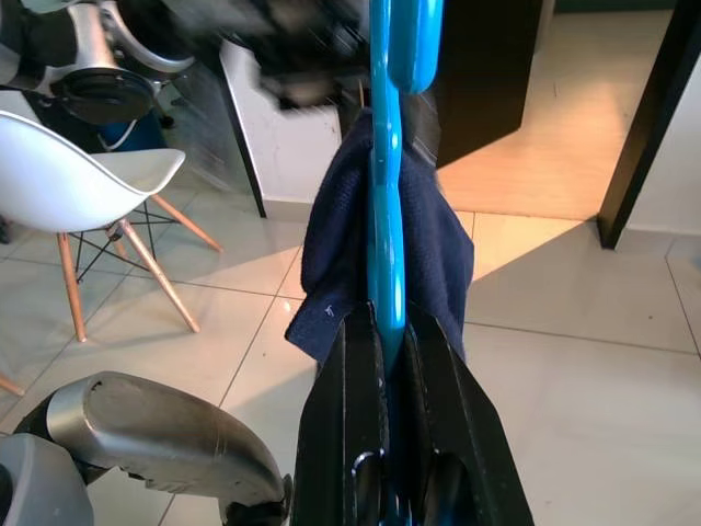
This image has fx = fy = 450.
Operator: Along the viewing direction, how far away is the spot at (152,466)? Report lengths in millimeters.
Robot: approx. 398 mm
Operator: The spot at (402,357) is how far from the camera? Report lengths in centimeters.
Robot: approx. 8.3 cm
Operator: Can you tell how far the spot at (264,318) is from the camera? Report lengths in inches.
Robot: approx. 49.1 in
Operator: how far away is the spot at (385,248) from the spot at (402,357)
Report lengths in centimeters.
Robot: approx. 2.2 cm
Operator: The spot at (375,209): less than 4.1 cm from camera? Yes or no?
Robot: no
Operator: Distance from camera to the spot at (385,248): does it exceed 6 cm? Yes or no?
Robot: yes
